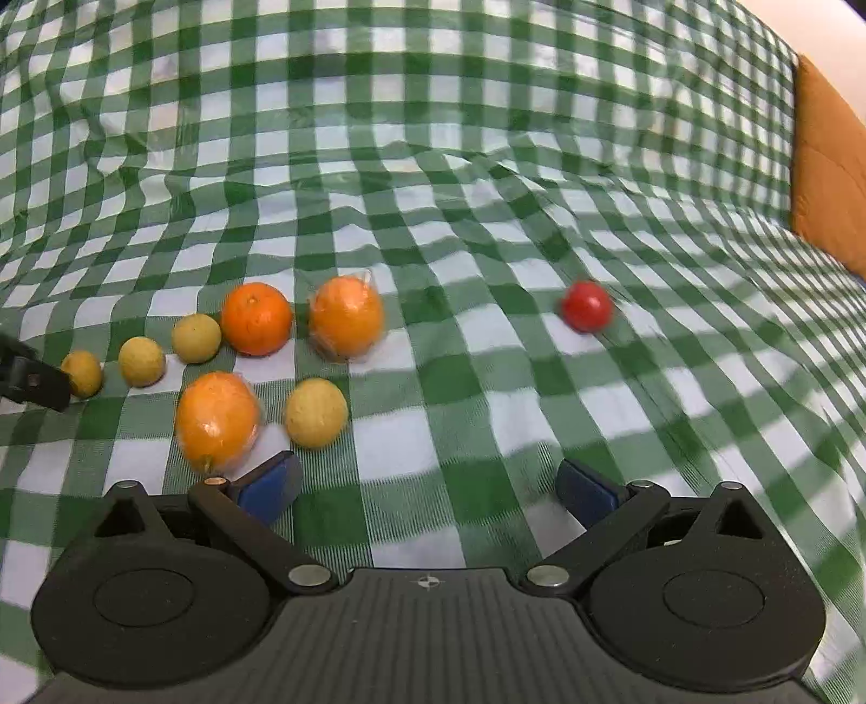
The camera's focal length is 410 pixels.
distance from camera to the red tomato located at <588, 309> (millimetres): 220
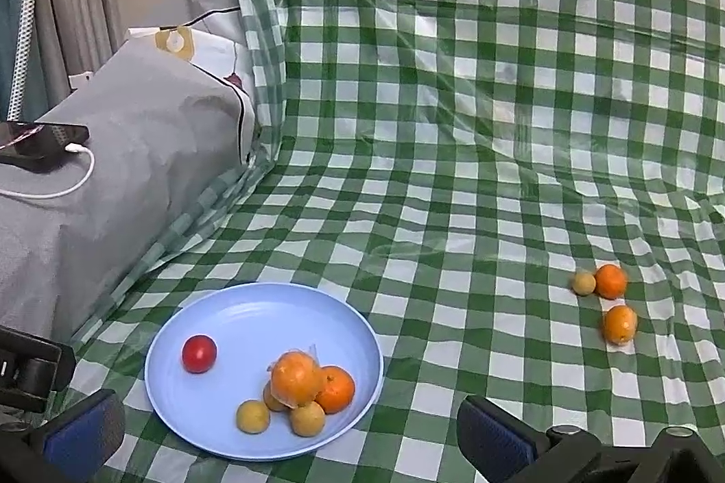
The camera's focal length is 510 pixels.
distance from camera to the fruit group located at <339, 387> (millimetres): 386
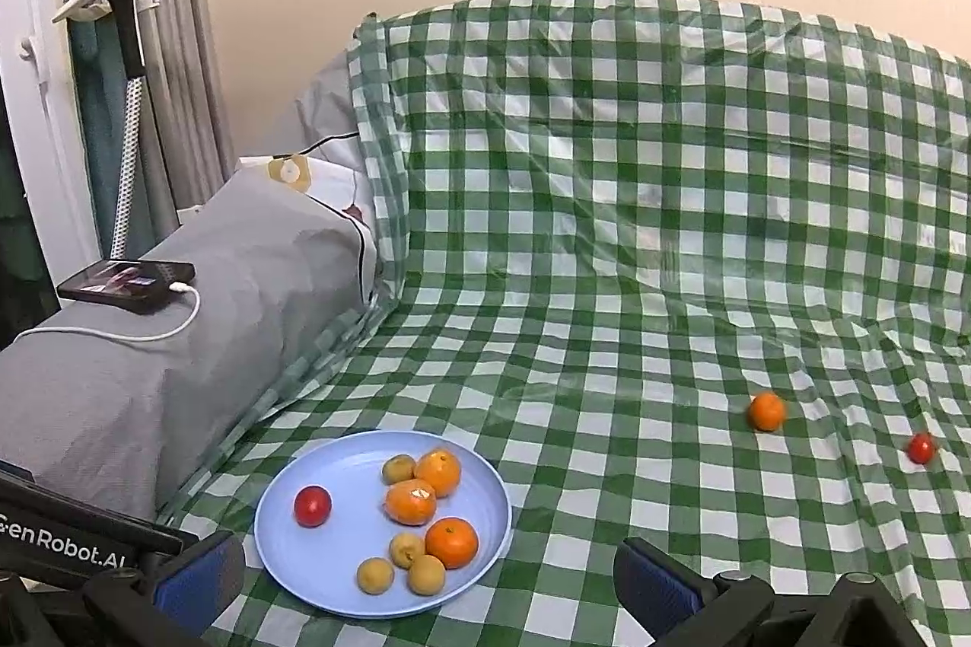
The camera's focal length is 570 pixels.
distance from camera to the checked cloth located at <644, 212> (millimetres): 685
